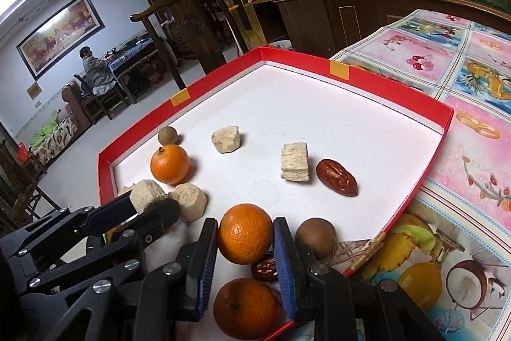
Measuring in pixels up from the bottom edge of the photo, is the white chunk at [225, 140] at a greater height than the brown round fruit at [246, 306]?
=> Yes
After mirroring the image top-to-bottom, which would appear higher, the white chunk or the brown round fruit at [246, 306]?
=> The brown round fruit
